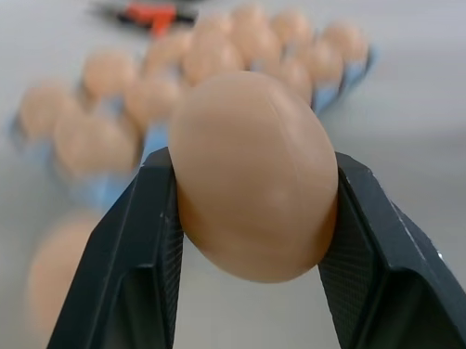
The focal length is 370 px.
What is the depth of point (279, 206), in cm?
7.0
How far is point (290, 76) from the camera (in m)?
0.228
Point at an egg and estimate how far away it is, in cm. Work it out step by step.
Position in the image: (252, 150)
Edges: (178, 189), (336, 164)
Size in pixels = sqrt((336 - 178)^2 + (189 - 164)^2) = 160 px
Actual size ≈ 3.4 cm
Depth = focal length * actual size / size in pixels = 370 * 3.4 / 160 = 7.9 cm
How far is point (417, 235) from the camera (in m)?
0.064
